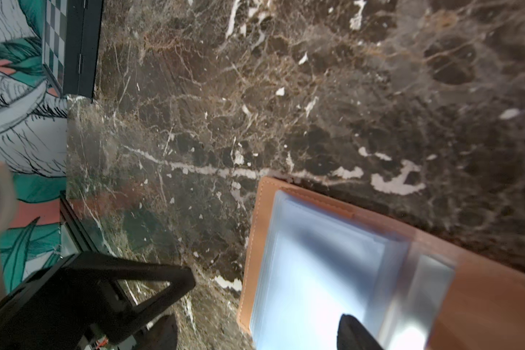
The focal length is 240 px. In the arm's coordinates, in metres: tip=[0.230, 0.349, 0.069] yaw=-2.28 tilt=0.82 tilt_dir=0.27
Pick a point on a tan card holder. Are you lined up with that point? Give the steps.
Tan card holder: pixel (517, 338)
Going straight down, the gripper lands at: (314, 286)
Offset right in the image ≈ 0.075 m
Offset up in the image ≈ 0.004 m
Image right, in the arm's axes = (cos(yaw), sin(yaw)) = (cos(-2.28), sin(-2.28)) = (-0.651, -0.759)
Image up, in the arm's axes = (-sin(yaw), cos(yaw)) = (0.759, -0.651)
Move = offset right · image right + offset up · image up = 0.075 · (-0.651, -0.759) + 0.004 · (0.759, -0.651) = (-0.046, -0.060) m
Target = tip + move = (0.230, 0.349) + (-0.046, -0.060) = (0.184, 0.289) m
Length of the move = √((-0.046)² + (-0.060)²) = 0.076 m
Lined up (within 0.02 m)? 0.076 ≥ 0.02, so no
